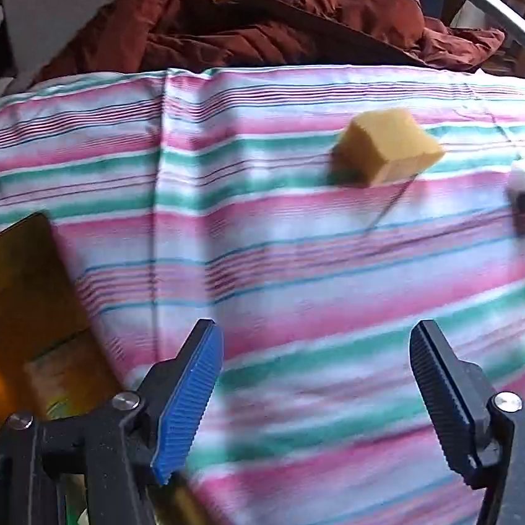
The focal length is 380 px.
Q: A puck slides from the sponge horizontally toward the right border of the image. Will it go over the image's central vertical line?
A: No
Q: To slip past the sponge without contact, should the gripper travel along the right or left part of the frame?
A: Left
